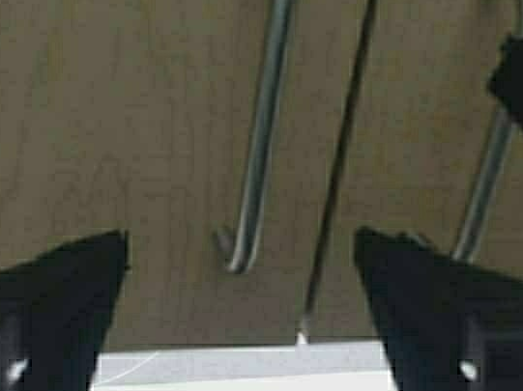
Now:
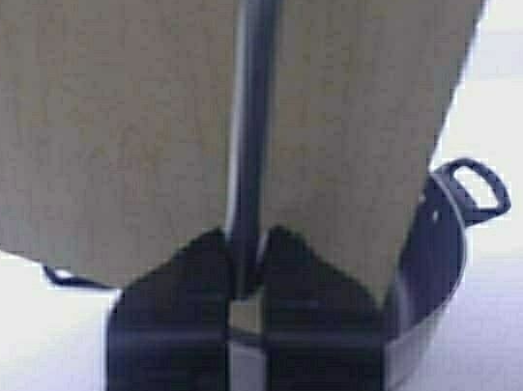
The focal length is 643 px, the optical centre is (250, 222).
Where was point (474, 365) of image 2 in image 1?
out of view
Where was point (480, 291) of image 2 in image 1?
out of view
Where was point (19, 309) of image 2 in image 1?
out of view
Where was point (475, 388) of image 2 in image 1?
out of view
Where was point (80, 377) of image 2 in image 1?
out of view
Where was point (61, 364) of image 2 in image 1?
out of view
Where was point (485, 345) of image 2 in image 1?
out of view
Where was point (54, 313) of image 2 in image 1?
out of view
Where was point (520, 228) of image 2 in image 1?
out of view
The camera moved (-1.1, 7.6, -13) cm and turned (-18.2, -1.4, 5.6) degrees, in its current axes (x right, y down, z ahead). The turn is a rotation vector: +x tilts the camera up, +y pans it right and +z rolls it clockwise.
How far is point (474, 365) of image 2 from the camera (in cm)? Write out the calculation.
Same point in image 1: out of view, so can't triangulate
Depth: about 55.0 cm
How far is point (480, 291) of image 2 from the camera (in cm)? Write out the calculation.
Same point in image 1: out of view, so can't triangulate
Depth: about 61.0 cm
